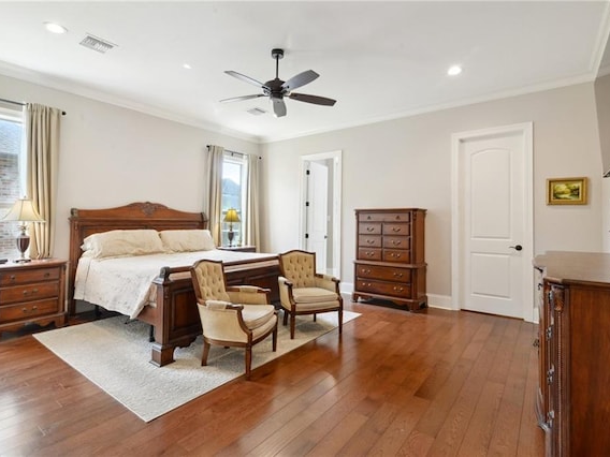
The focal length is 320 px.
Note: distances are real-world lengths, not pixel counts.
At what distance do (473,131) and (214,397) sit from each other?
4.61m

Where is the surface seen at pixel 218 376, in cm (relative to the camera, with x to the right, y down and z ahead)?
(-72, 122, 264)

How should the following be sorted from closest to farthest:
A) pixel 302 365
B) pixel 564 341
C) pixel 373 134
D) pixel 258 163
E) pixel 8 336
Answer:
pixel 564 341, pixel 302 365, pixel 8 336, pixel 373 134, pixel 258 163

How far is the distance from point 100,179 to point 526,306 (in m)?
6.06

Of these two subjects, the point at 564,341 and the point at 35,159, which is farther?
the point at 35,159

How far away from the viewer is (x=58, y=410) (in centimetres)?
212

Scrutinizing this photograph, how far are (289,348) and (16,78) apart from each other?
4510mm

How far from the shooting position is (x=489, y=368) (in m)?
2.87

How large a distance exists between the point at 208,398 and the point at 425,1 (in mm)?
3459

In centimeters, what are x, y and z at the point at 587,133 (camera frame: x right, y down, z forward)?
(336, -113, 388)

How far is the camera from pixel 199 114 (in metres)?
5.39

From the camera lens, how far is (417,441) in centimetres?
190

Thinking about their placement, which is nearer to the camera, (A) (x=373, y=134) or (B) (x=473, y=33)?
(B) (x=473, y=33)

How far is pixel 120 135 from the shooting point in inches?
185

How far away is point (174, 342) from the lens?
2.87 metres

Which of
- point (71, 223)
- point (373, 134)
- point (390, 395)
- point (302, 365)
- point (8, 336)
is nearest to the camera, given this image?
point (390, 395)

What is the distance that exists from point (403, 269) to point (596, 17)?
326 cm

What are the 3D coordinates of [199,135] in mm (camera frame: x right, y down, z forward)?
(-1922, -1683, 5778)

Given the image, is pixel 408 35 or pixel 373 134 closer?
pixel 408 35

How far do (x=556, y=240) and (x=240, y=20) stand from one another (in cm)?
439

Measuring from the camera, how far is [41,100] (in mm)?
3982

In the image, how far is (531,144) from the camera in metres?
4.19

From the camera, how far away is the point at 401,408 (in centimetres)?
224
